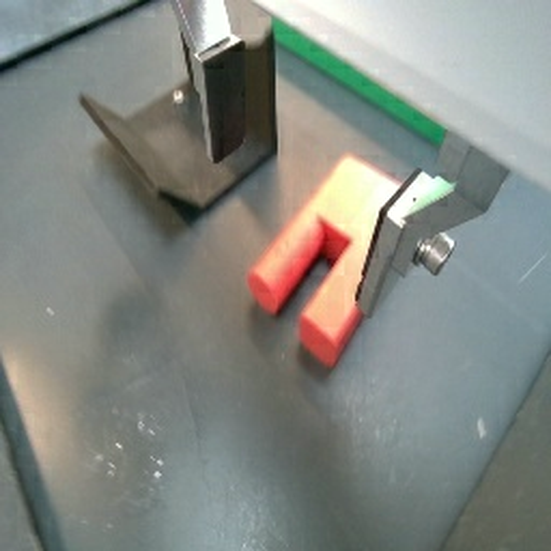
Between the surface at (x=190, y=33) and the surface at (x=63, y=377), the one closer to the camera is the surface at (x=190, y=33).
Looking through the camera, the surface at (x=250, y=502) is about 16 centimetres away.
Along the camera's viewing axis, the surface at (x=147, y=311) is 21 centimetres out.
